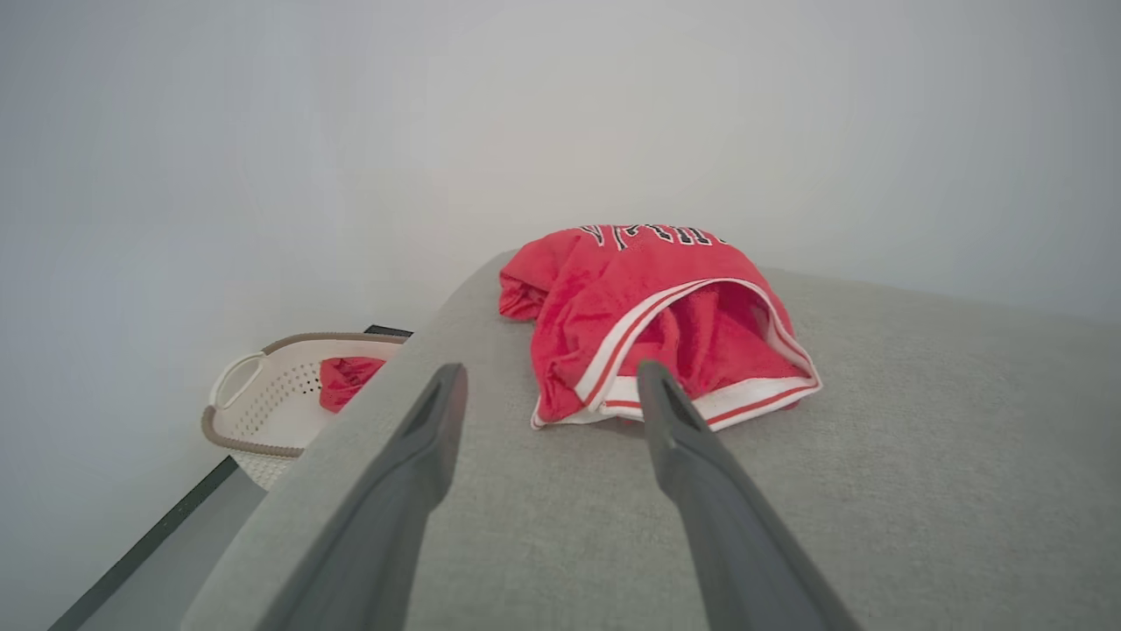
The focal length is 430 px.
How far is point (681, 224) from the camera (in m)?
0.649
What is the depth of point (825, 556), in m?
0.201
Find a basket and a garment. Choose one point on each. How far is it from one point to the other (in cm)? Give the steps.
Basket: pixel (271, 393), depth ≈ 71.6 cm
Garment: pixel (657, 324), depth ≈ 27.4 cm
Offset across the image ≈ 55.9 cm
Depth offset = 71.6 - 27.4 = 44.2 cm
Total distance = sqrt(offset across the image^2 + depth offset^2) = sqrt(55.9^2 + 44.2^2) = 71.3 cm
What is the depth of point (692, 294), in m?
0.285
